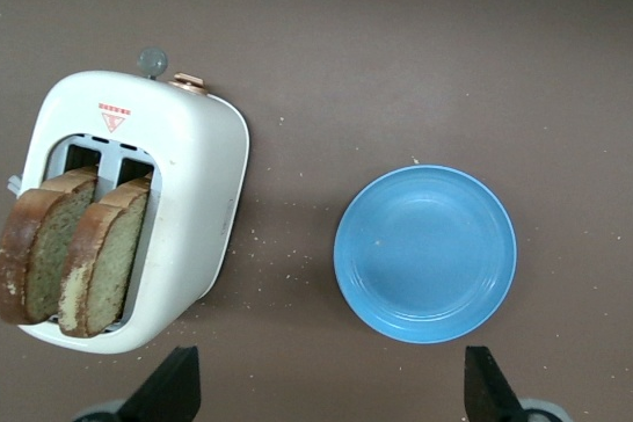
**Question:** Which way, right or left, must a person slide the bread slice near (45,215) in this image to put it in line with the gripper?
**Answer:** right

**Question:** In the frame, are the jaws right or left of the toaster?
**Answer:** right

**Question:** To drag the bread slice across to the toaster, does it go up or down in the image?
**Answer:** up

